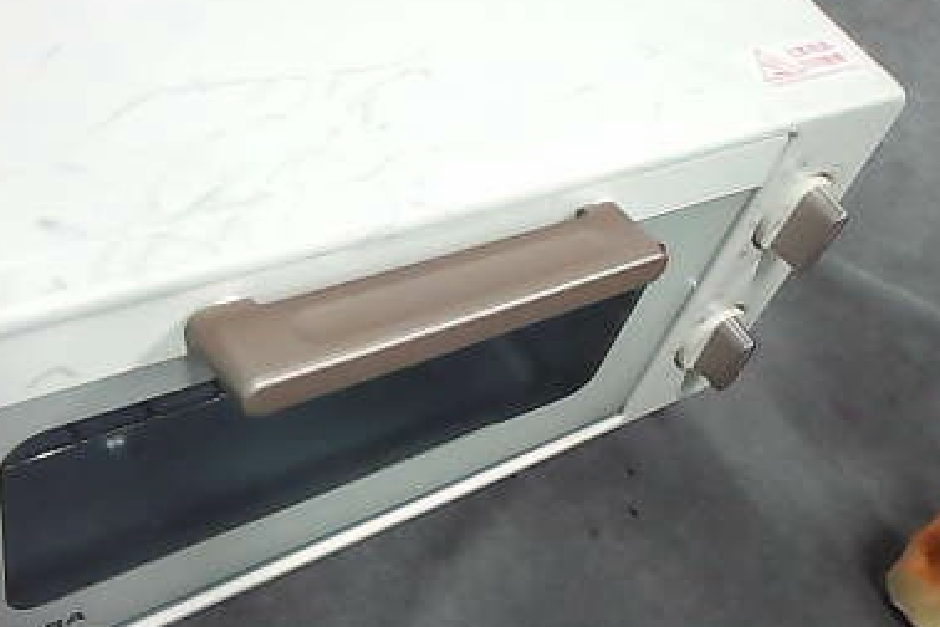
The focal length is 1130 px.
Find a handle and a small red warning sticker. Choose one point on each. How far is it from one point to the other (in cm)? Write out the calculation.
Handle: pixel (279, 352), depth ≈ 25.8 cm
Small red warning sticker: pixel (789, 63), depth ≈ 39.4 cm
Offset across the image ≈ 17.7 cm
Depth offset = 39.4 - 25.8 = 13.6 cm
Total distance = √(offset across the image² + depth offset²) = √(17.7² + 13.6²) = 22.3 cm
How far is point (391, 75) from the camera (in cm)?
31.3
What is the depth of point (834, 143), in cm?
40.5
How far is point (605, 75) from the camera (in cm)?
35.0
